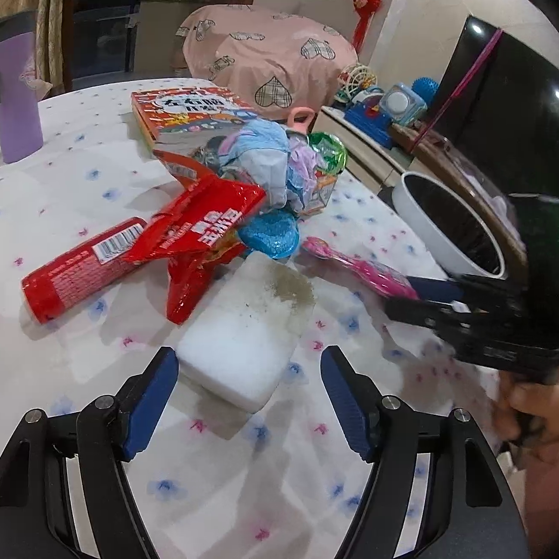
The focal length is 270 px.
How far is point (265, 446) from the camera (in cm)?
11.8
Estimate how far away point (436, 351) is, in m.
0.173
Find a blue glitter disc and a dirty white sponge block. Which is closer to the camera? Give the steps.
Blue glitter disc: at (270, 234), depth ≈ 18.6 cm
Dirty white sponge block: at (246, 330), depth ≈ 12.6 cm
Depths: 12.6 < 18.6
Answer: dirty white sponge block
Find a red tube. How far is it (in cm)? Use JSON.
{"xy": [83, 270], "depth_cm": 13.0}
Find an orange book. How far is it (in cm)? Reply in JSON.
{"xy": [190, 111], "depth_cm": 26.9}
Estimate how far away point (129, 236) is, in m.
0.149
